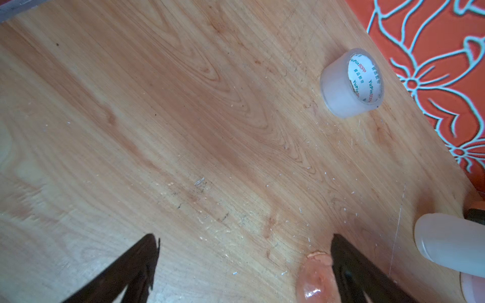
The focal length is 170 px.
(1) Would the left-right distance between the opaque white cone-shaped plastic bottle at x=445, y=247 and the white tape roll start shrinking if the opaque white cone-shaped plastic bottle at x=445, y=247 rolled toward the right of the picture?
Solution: no
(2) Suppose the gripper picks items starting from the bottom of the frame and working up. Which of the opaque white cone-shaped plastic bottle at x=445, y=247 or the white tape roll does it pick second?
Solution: the white tape roll
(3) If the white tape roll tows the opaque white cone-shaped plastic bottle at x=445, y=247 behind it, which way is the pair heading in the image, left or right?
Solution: left
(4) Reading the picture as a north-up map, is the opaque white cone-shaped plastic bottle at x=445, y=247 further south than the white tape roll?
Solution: yes
